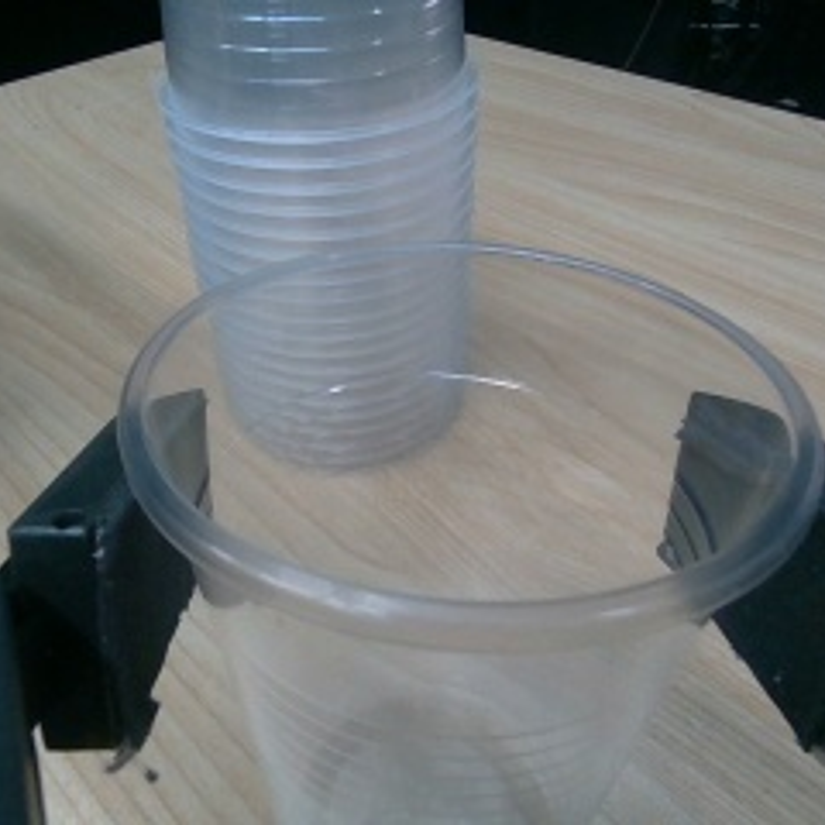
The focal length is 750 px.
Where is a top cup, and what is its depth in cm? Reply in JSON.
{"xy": [283, 63], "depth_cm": 13.4}
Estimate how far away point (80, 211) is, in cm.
32.1
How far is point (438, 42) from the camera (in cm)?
14.1
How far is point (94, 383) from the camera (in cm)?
23.3
